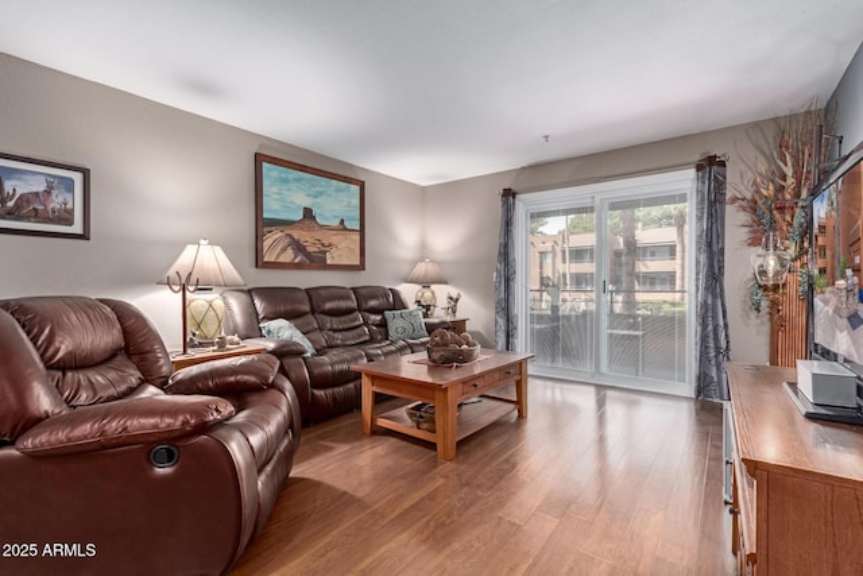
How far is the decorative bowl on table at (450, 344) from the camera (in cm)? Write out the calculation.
Edges: (426, 347), (480, 347)
Physical span ~ 37.9 cm
Span in pixels = 480 - 426 = 54 px
Focal length ~ 410 px
Depth = focal length * physical span / span in pixels = 410 * 37.9 / 54 = 287.8 cm
